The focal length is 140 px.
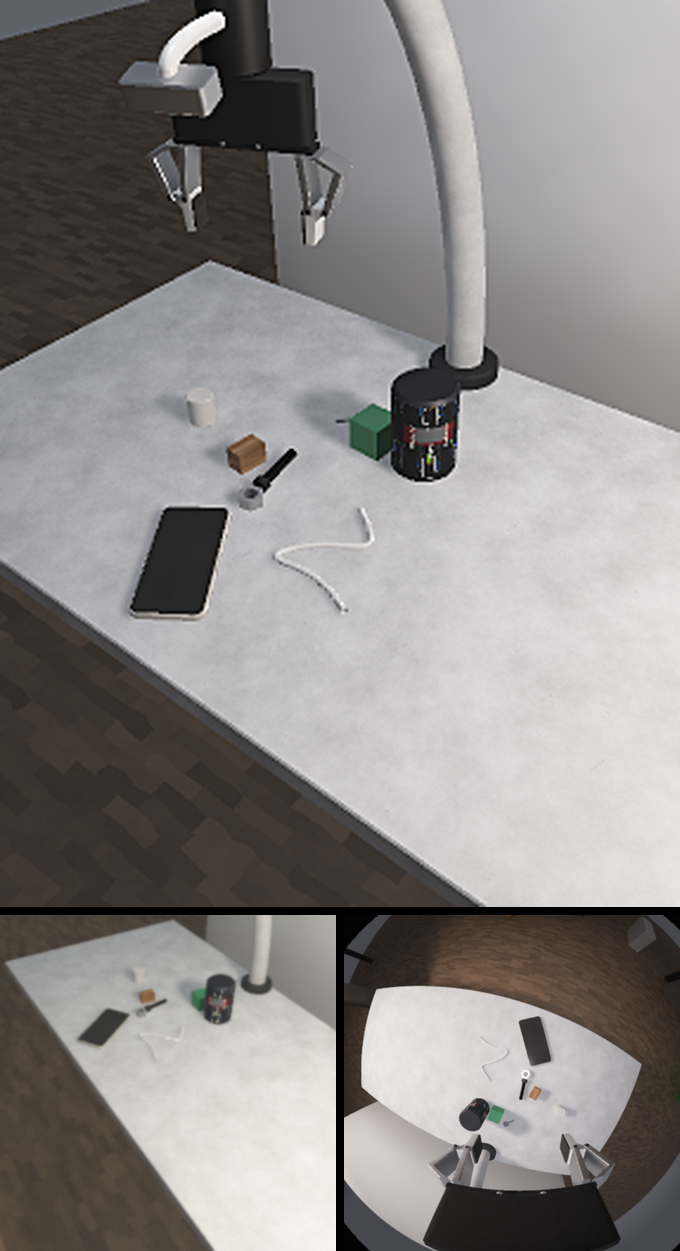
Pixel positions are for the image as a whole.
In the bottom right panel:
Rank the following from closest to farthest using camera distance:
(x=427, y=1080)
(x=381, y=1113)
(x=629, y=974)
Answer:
(x=427, y=1080) → (x=381, y=1113) → (x=629, y=974)

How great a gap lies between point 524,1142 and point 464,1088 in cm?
30.3

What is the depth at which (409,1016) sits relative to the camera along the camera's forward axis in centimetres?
42.9

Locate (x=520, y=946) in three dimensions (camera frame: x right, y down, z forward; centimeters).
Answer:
(5.0, -128.2, 85.5)

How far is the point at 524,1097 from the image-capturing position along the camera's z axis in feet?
1.53

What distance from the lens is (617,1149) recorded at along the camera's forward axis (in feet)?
4.01

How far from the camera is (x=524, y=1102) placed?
471 mm

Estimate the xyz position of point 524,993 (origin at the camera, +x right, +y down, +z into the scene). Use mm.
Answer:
(94, -734, 971)

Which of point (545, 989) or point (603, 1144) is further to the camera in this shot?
point (545, 989)

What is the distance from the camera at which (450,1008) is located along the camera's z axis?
41.7cm

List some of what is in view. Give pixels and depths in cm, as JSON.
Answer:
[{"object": "phone", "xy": [535, 1041], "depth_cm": 41.7}, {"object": "can", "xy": [474, 1114], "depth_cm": 37.3}, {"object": "key", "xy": [507, 1123], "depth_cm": 48.9}, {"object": "bolt", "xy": [522, 1089], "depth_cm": 44.7}, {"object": "cube", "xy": [496, 1114], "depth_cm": 44.2}, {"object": "block", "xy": [535, 1093], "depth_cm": 43.4}]

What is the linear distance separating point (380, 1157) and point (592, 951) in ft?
7.46

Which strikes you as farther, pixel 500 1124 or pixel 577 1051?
pixel 500 1124

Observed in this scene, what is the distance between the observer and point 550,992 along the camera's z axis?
952 millimetres

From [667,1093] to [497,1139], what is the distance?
7.270 ft

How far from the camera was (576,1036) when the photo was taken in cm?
41.0

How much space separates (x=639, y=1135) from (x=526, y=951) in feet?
8.11

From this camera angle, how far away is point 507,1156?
20.80 inches
